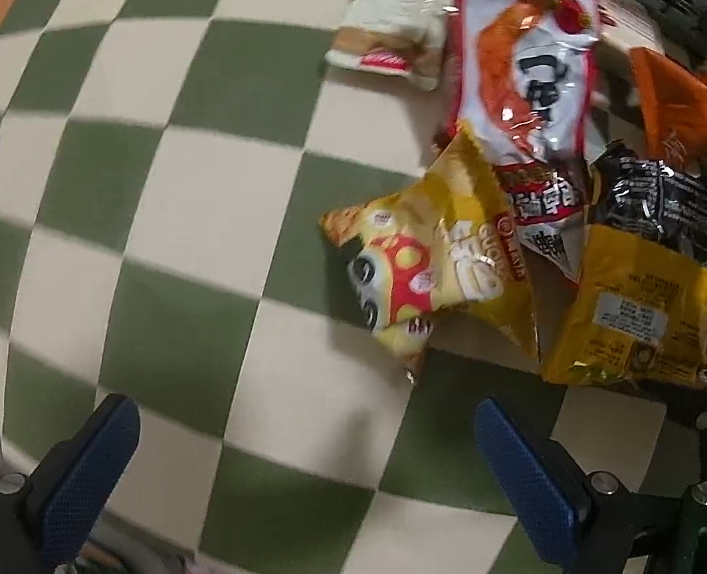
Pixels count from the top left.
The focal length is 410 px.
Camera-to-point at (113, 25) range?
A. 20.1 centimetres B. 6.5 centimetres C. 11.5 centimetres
A. 20.1 centimetres
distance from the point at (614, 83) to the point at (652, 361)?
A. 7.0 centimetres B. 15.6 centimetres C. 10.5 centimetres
B. 15.6 centimetres
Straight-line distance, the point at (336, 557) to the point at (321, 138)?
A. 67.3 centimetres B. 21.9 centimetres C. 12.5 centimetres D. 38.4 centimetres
B. 21.9 centimetres
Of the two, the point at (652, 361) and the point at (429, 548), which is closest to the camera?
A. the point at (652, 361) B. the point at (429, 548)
A. the point at (652, 361)
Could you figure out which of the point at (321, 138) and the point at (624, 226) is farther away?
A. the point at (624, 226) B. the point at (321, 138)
B. the point at (321, 138)
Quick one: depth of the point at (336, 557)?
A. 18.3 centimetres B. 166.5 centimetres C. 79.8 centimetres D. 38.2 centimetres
A. 18.3 centimetres
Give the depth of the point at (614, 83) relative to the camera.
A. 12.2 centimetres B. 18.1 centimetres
B. 18.1 centimetres
